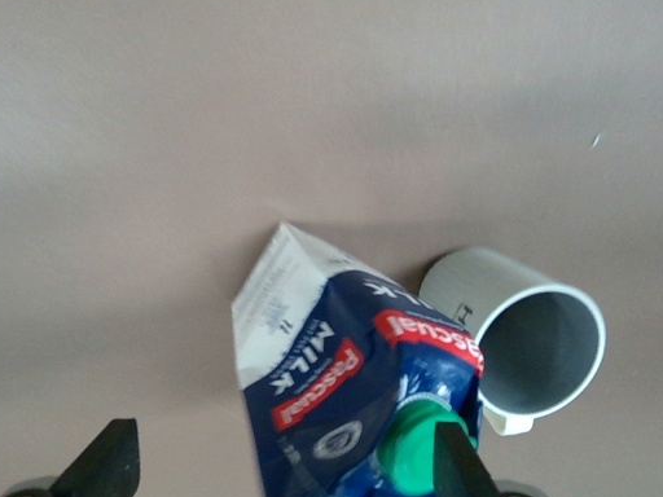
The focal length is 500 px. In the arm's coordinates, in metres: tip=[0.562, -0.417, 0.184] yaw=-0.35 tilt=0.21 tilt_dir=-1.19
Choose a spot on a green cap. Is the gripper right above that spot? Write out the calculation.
Green cap: pixel (407, 447)
Going straight down, the gripper lands at: (276, 383)
Gap right in the image: about 0.039 m
Gap up in the image: about 0.002 m
Image right, in the arm's axes = (cos(yaw), sin(yaw)) = (cos(-0.35), sin(-0.35)) = (0.939, -0.343)
Image up, in the arm's axes = (-sin(yaw), cos(yaw)) = (0.343, 0.939)
Move = gap right * image right + gap up * image up = 0.039 * (0.939, -0.343) + 0.002 * (0.343, 0.939) = (0.037, -0.011) m
Target = tip + move = (0.562, -0.417) + (0.037, -0.011) = (0.599, -0.428) m
Length of the move = sqrt(0.037^2 + (-0.011)^2) = 0.039 m
Lined up (within 0.02 m)? 0.039 >= 0.02, so no
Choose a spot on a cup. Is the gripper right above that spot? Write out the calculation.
Cup: pixel (536, 326)
Going straight down, the gripper lands at: (276, 383)
Gap right in the image: about 0.181 m
Gap up in the image: about -0.027 m (measured parallel to the ground, though from here the point appears above the landing spot)
Image right, in the arm's axes = (cos(yaw), sin(yaw)) = (cos(-0.35), sin(-0.35)) = (0.939, -0.343)
Image up, in the arm's axes = (-sin(yaw), cos(yaw)) = (0.343, 0.939)
Move = gap right * image right + gap up * image up = 0.181 * (0.939, -0.343) + (-0.027) * (0.343, 0.939) = (0.161, -0.087) m
Target = tip + move = (0.562, -0.417) + (0.161, -0.087) = (0.723, -0.504) m
Length of the move = sqrt(0.161^2 + (-0.087)^2) = 0.183 m
Lined up (within 0.02 m)? 0.183 >= 0.02, so no
